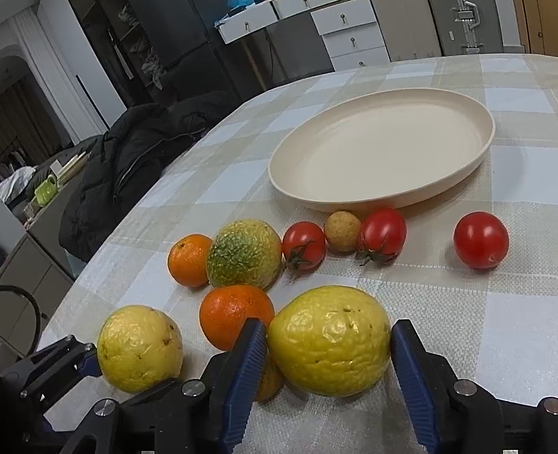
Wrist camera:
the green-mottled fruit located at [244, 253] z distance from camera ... 7.2 in
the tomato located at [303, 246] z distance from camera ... 7.2 in
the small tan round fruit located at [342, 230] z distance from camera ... 7.3 in
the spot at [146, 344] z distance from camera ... 6.0 in
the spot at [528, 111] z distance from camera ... 8.9 in
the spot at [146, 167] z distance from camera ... 30.4 in
